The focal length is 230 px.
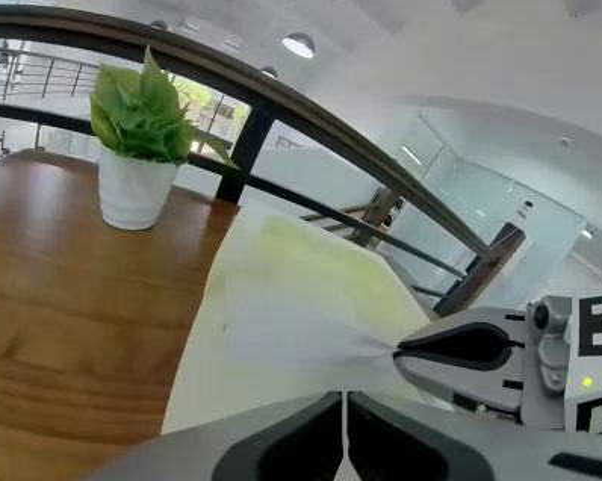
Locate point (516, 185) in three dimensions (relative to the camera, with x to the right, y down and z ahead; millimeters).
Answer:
(3287, -1048, 2664)

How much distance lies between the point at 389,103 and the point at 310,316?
374.9 centimetres

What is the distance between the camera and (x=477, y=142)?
119.66 inches

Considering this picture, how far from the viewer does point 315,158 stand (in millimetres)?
2205

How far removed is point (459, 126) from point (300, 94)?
3995 millimetres

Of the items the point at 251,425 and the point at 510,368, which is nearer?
the point at 251,425

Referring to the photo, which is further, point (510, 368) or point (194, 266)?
point (194, 266)

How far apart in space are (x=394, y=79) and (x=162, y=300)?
12.917 feet

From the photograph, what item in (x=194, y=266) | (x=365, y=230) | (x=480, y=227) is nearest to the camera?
(x=194, y=266)

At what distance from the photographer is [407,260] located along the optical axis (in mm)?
3419

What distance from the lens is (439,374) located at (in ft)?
0.406

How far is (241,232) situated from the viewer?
0.284 meters

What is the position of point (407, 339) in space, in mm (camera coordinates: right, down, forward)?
(88, 82, 165)

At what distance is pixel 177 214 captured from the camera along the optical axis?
379mm

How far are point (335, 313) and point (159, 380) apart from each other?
0.728 ft

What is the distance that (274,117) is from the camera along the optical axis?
0.529 metres

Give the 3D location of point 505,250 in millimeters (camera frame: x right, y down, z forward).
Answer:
(1337, 8, 1151)

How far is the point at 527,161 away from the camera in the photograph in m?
2.349

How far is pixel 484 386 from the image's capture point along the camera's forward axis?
0.098 meters

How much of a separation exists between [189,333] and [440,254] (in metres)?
3.614

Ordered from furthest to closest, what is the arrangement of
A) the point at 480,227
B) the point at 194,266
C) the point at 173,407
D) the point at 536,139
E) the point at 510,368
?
1. the point at 480,227
2. the point at 536,139
3. the point at 194,266
4. the point at 173,407
5. the point at 510,368

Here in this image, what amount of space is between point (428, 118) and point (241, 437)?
435.9 cm
